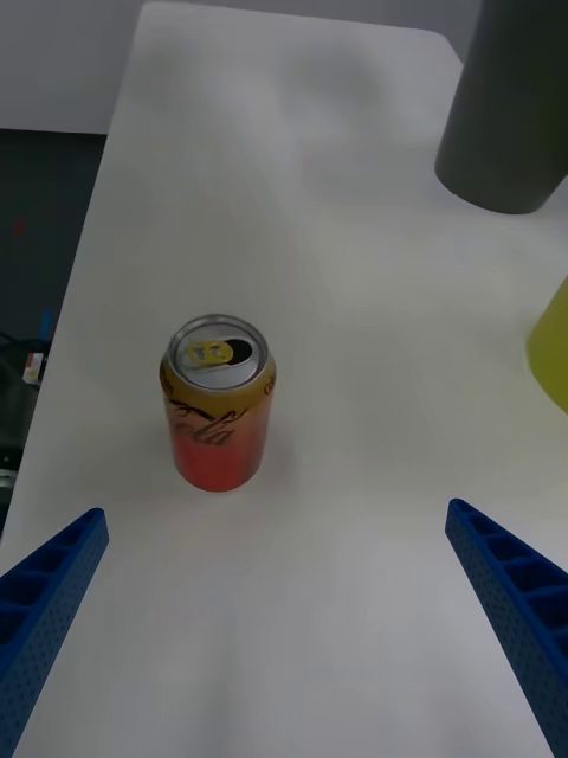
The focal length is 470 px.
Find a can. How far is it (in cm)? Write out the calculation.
Position in the image: (218, 387)
Edge pixels: (165, 402), (270, 402)
Size in the image = 270 - 165 = 105 px
Actual size ~ 5.8 cm
Distance = focal length * actual size / size in the image = 470 * 5.8 / 105 = 26.0 cm
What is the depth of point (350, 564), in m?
0.313
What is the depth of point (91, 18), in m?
1.651
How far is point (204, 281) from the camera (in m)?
0.450
